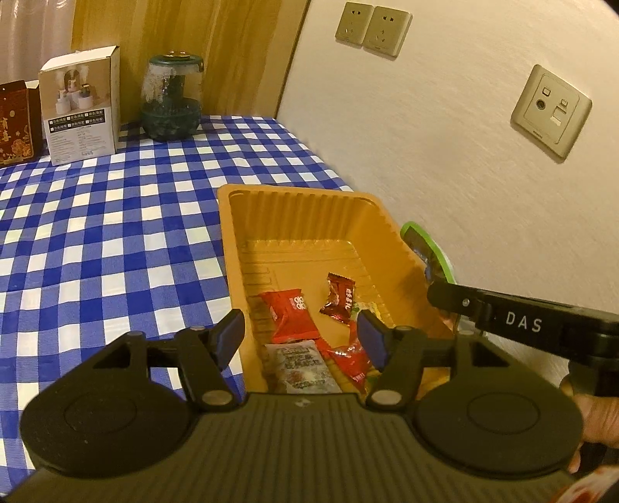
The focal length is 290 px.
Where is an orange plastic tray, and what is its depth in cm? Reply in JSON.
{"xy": [284, 238], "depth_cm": 36.8}
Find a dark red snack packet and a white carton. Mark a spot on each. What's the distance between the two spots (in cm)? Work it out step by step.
Dark red snack packet: at (338, 306), depth ≈ 30.1 cm
White carton: at (78, 84), depth ≈ 29.5 cm
Gap in the image plane ≈ 50.0 cm
Depth gap = 30.1 - 29.5 = 0.6 cm
Straight-line distance = sqrt(gap in the image plane^2 + depth gap^2) = sqrt(50.0^2 + 0.6^2) = 50.0 cm
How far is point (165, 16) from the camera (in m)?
0.38
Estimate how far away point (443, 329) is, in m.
0.26
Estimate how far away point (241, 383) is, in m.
0.22
